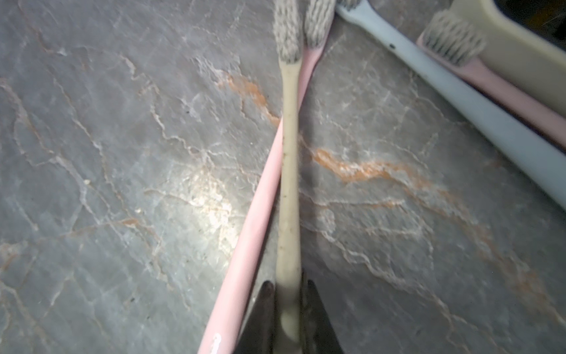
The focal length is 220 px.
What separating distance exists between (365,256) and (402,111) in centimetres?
6.0

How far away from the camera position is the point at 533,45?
70mm

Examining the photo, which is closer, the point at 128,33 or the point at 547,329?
the point at 547,329

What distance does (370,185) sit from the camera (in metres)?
0.10

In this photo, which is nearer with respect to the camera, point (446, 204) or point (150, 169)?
point (446, 204)

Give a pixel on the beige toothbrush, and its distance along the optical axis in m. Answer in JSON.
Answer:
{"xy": [289, 168], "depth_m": 0.091}

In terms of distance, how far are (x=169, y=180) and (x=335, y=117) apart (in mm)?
86

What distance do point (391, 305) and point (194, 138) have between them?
0.12 metres

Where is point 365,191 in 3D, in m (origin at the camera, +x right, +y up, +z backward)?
(0.036, -0.005, -0.097)

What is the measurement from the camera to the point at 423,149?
93mm

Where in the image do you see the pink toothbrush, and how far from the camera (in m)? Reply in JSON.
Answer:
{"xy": [257, 216], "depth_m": 0.100}

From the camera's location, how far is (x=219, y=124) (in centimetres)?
10.7

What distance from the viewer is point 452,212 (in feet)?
0.30

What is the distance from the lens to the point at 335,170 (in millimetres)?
99

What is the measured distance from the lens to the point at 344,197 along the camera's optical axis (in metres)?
0.10

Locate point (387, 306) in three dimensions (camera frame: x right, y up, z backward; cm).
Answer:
(4.5, -5.2, -9.7)

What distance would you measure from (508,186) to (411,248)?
0.144 feet

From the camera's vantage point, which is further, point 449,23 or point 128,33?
point 128,33

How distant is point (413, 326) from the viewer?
0.10 metres
